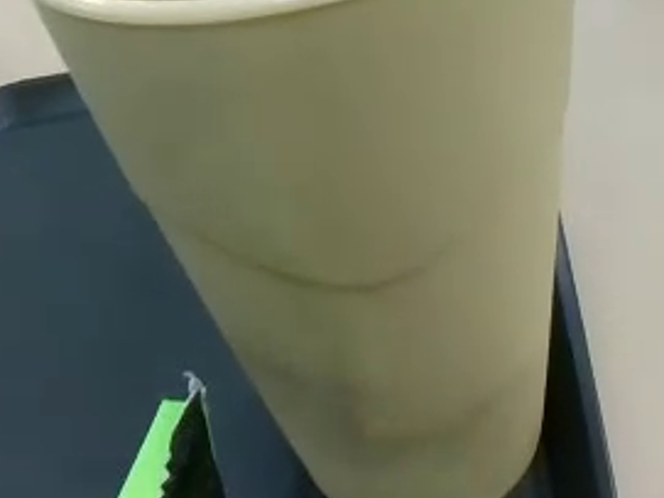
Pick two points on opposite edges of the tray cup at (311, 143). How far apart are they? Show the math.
Actual size ≈ 7.1 cm
Edges: (103, 134), (560, 155)
Apparent size = √((560 − 103)² + (155 − 134)²) = 457 px
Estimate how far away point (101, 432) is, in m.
0.239
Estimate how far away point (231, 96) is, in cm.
10.1
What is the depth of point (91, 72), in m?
0.108
